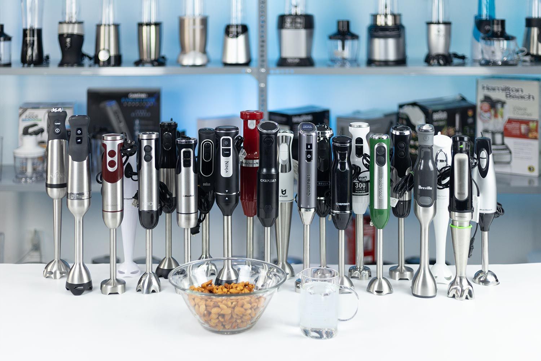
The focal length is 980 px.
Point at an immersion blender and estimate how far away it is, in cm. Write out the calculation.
Pixel: (79, 198)
Edge pixels: (77, 295), (79, 115)
Apparent span = sqrt((79 - 77)^2 + (295 - 115)^2) = 180 px
True span ≈ 38.4 cm
Depth = focal length * true span / apparent span = 980 * 38.4 / 180 = 209.1 cm
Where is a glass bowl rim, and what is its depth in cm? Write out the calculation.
Pixel: (228, 295)
Edge pixels: (167, 277), (286, 276)
Apparent span = sqrt((286 - 167)^2 + (277 - 276)^2) = 119 px
True span ≈ 23.2 cm
Depth = focal length * true span / apparent span = 980 * 23.2 / 119 = 191.1 cm
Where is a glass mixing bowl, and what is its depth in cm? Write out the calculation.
Pixel: (227, 303)
Edge pixels: (177, 292), (277, 289)
Apparent span = sqrt((277 - 177)^2 + (292 - 289)^2) = 100 px
True span ≈ 19.5 cm
Depth = focal length * true span / apparent span = 980 * 19.5 / 100 = 191.1 cm
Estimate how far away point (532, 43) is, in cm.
333.6
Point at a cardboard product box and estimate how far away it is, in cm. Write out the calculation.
Pixel: (439, 118)
Edge pixels: (398, 121), (475, 115)
Apparent span = sqrt((475 - 398)^2 + (121 - 115)^2) = 77 px
True span ≈ 26.7 cm
Depth = focal length * true span / apparent span = 980 * 26.7 / 77 = 339.8 cm
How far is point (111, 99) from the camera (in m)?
3.462
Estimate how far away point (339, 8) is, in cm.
360.8
